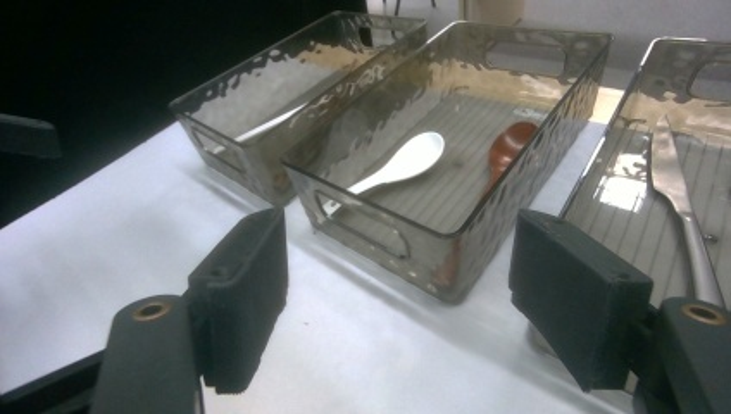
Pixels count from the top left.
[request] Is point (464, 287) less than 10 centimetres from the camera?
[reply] No
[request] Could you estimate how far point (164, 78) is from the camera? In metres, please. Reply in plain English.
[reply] The distance from the camera to point (164, 78) is 0.555 metres.
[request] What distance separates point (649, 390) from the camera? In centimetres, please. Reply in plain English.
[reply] The depth of point (649, 390) is 6.2 centimetres.
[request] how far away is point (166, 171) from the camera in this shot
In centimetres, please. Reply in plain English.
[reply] Point (166, 171) has a depth from the camera of 44.5 centimetres.
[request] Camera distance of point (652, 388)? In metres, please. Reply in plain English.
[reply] Measured from the camera, point (652, 388) is 0.061 metres away.
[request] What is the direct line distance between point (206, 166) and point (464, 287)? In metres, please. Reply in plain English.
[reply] The distance separating point (206, 166) and point (464, 287) is roughly 0.330 metres.
